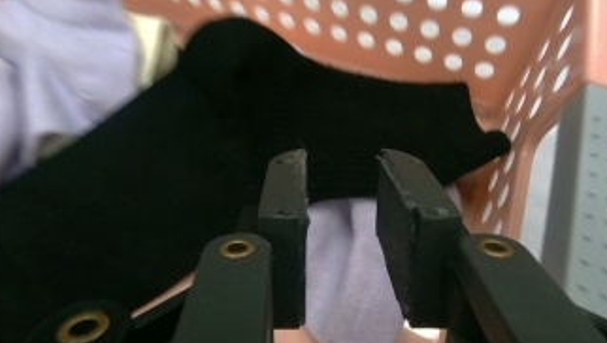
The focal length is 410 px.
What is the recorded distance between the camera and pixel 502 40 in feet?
0.576

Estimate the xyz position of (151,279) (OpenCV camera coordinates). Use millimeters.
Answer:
(-64, 46, 174)

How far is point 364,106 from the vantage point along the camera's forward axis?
0.191 metres

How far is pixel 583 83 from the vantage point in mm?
113

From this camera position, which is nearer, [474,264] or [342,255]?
[474,264]

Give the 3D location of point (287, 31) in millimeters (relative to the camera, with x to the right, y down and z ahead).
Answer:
(-9, -77, 223)

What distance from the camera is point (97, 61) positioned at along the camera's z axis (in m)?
0.185

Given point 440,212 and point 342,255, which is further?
point 342,255

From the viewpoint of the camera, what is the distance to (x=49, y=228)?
0.179 m

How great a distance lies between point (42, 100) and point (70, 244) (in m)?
0.066

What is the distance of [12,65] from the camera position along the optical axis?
0.192 m

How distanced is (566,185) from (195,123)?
135 mm

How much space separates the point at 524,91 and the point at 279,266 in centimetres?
13.9

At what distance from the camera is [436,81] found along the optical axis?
0.199 m

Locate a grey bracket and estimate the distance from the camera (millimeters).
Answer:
[587, 193], 96 millimeters

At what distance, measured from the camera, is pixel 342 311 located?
0.156 m

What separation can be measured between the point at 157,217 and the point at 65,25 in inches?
4.04

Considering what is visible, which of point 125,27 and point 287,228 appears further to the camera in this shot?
point 125,27
